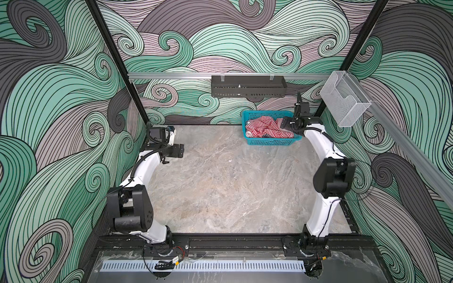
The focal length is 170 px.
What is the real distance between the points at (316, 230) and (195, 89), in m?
0.926
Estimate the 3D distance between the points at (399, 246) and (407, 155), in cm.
36.4
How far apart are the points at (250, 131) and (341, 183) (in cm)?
61.1
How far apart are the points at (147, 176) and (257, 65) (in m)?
0.790
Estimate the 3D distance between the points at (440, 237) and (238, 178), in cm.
73.9
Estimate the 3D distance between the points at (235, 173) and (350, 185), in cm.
56.2
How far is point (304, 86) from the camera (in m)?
1.037
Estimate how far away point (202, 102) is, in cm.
114.6
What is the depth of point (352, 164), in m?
0.517
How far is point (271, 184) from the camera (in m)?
0.944
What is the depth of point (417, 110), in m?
0.599
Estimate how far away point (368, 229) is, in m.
0.798
